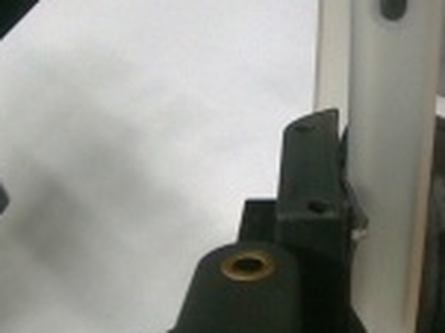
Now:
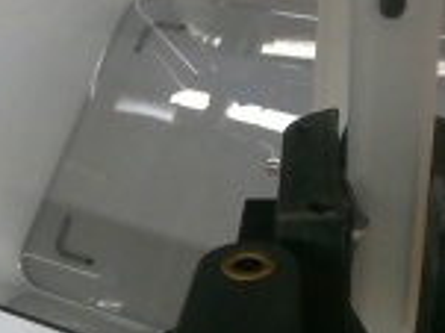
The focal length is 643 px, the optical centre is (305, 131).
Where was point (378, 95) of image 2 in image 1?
moved
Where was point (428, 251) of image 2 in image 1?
on the gripper
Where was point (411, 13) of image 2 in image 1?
moved
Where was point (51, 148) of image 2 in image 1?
out of view
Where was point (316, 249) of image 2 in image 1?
on the gripper
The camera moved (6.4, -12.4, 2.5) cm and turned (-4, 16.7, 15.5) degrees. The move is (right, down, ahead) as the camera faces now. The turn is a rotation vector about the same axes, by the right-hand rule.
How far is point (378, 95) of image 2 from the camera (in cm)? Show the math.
Match in image 1: it moved, so can't triangulate
Depth ≈ 7.7 cm
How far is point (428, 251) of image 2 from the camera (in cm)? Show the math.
Match in image 1: it moves with the camera, so can't triangulate
Depth ≈ 8.1 cm
